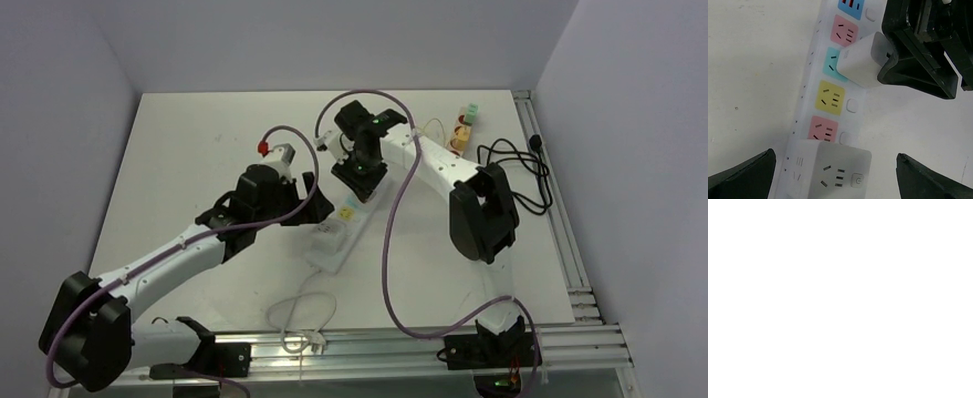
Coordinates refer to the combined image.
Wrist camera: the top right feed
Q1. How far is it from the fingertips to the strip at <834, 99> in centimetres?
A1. 12.5

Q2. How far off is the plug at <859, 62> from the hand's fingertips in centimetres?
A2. 11.4

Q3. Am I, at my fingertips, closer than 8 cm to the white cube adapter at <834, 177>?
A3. yes

